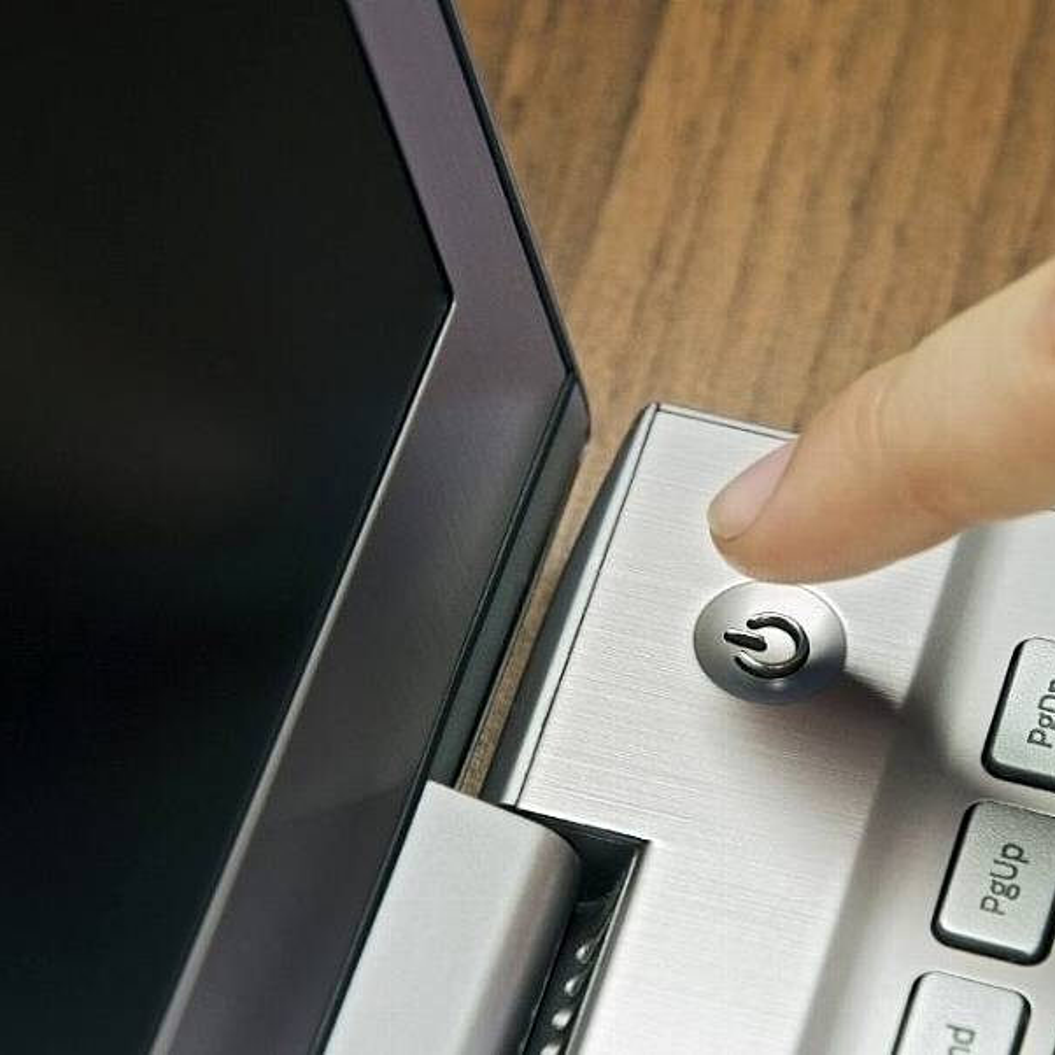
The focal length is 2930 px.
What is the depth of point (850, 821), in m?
0.220
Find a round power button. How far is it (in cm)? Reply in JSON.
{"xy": [770, 644], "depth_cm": 22.4}
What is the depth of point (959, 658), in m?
0.227
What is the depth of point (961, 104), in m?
0.271
